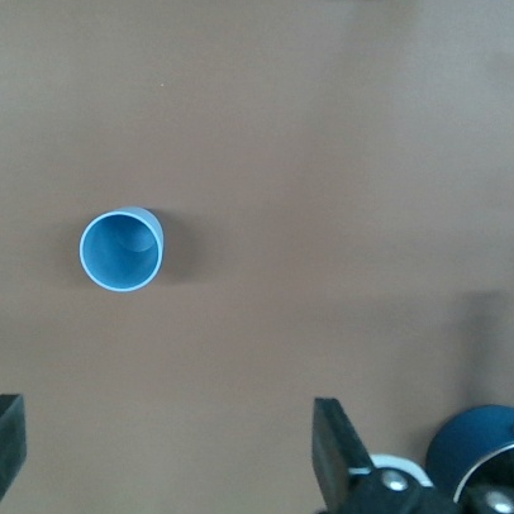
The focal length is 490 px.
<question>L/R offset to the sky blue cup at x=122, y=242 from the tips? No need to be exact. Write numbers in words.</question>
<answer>Left by eight centimetres.</answer>
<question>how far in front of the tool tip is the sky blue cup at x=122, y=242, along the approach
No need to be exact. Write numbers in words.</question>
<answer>Forty-one centimetres.</answer>
